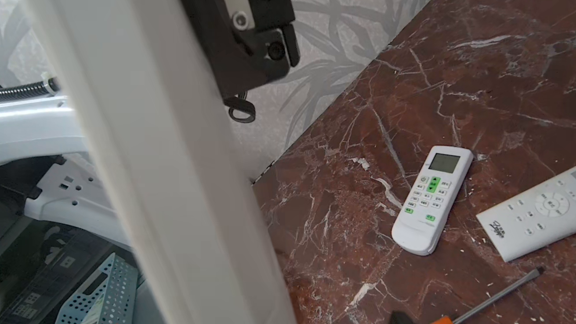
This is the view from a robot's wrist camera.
Query: If I nudge the long white remote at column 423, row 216 horizontally to decrease its separation from the gripper, does it move left or right?
Result: Left.
Query: To set a sponge in the same half of the image as the long white remote, should the robot put it in the right or left half?
Result: Right.
